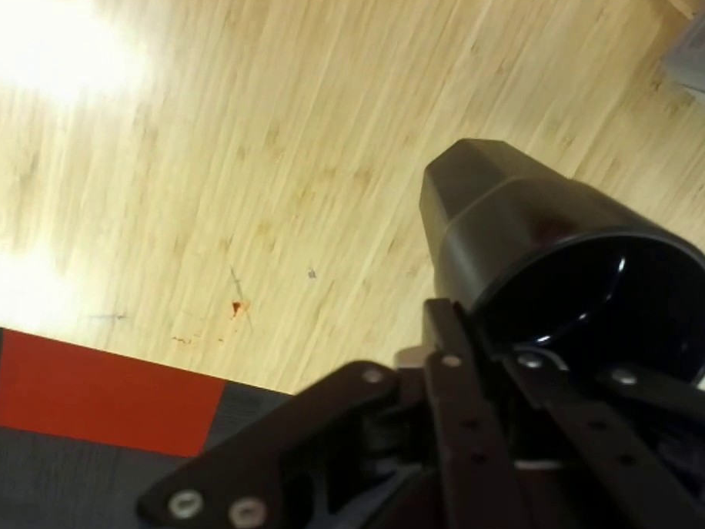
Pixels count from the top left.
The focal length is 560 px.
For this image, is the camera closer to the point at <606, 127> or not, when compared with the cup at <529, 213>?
No
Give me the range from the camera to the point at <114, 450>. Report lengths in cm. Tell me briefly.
Maybe 151.3 centimetres.
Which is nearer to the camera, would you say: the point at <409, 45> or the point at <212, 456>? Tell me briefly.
The point at <212, 456> is the nearer one.
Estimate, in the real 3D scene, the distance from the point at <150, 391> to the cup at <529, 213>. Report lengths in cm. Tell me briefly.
approx 142.2 centimetres
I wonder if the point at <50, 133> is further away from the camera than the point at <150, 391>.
No
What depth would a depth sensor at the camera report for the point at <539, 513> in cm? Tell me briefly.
That's 8.4 centimetres.
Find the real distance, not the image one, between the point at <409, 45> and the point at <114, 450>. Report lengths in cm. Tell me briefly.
Straight line: 146.8 centimetres.
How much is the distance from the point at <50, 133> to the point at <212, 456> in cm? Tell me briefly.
I'd say 35.8 centimetres.
